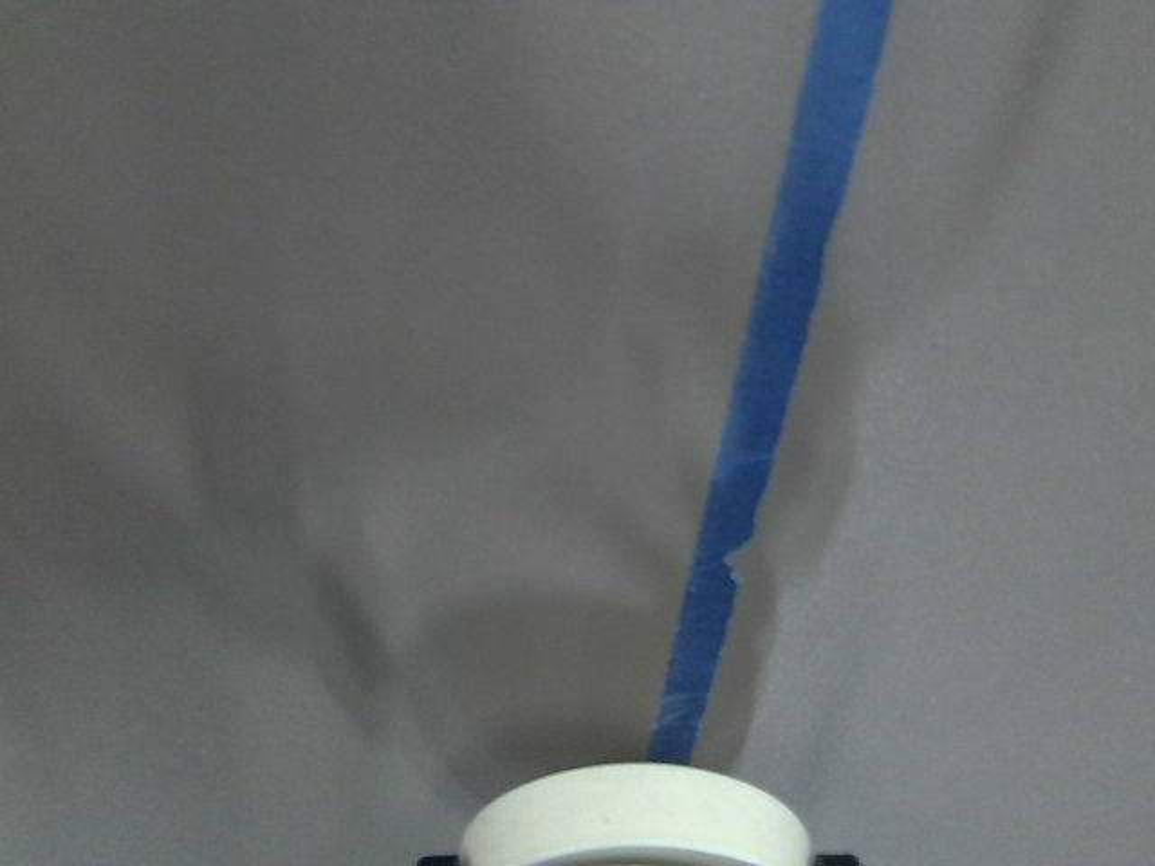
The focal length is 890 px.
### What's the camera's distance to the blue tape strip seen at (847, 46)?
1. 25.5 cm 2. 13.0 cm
2

